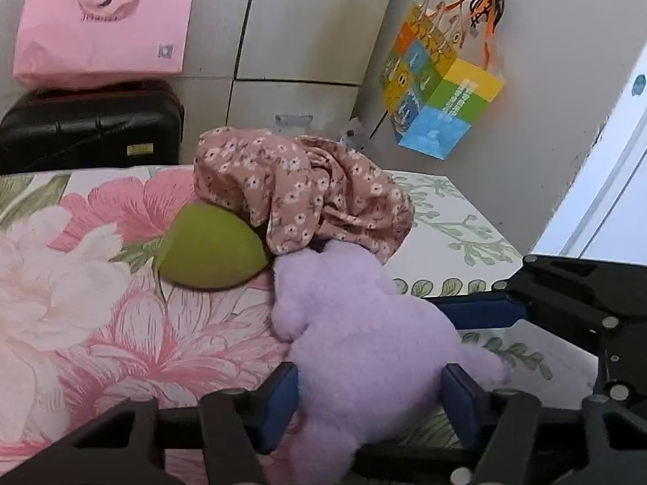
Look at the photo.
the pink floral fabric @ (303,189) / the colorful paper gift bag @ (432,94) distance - 0.526 meters.
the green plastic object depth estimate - 0.177 meters.
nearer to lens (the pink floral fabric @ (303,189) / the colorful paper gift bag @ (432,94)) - The pink floral fabric.
